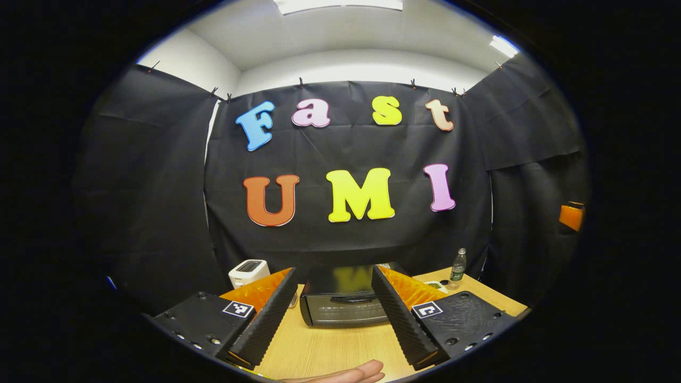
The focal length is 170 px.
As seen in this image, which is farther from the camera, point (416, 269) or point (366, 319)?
point (416, 269)

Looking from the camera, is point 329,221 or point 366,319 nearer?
point 366,319

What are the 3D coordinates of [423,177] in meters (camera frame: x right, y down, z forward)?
(0.436, -0.101, 0.795)

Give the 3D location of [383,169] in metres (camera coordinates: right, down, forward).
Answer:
(0.220, -0.144, 0.808)

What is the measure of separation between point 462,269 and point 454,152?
0.705 m

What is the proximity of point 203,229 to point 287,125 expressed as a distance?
0.771 meters

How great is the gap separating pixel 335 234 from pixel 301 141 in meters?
0.540

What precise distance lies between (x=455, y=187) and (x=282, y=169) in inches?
36.44

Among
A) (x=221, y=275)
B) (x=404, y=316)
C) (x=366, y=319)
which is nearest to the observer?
(x=404, y=316)

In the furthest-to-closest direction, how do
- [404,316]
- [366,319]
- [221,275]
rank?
[221,275]
[366,319]
[404,316]

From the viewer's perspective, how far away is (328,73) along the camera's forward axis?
2.806ft

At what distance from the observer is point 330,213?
786 mm

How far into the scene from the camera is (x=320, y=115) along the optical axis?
2.664ft

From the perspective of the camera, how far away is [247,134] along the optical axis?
2.570ft

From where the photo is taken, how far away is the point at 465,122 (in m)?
0.770

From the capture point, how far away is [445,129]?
2.663 ft

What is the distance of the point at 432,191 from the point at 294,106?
0.907 m

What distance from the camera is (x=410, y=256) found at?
2.507ft

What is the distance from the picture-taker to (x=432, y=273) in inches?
25.26

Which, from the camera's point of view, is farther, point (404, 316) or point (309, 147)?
point (309, 147)

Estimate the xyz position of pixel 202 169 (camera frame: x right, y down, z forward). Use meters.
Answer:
(-0.736, -0.156, 0.697)

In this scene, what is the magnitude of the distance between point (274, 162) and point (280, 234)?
0.400 metres

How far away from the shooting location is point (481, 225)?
0.695 meters
